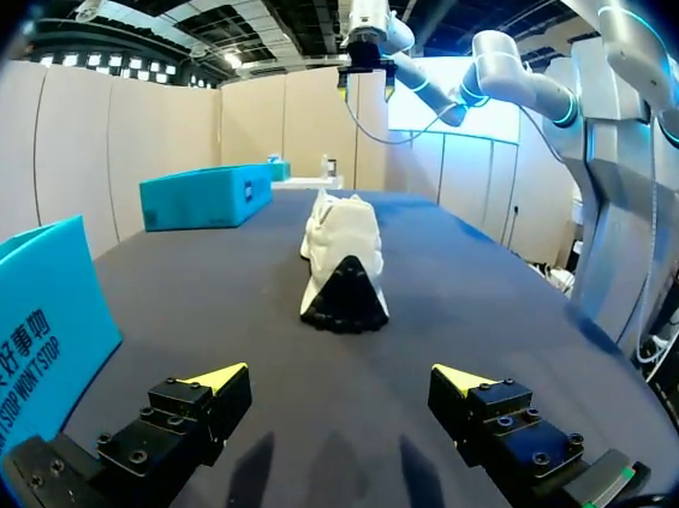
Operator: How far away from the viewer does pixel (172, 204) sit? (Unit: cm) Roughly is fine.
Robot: 54 centimeters
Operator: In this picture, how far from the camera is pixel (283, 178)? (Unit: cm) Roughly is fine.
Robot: 202 centimeters
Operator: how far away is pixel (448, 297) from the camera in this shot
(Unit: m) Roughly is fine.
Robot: 0.31 meters
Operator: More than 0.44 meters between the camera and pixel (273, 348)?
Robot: no
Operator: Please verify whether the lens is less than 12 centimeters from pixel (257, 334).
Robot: no
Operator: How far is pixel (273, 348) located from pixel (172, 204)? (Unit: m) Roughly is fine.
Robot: 0.53 meters
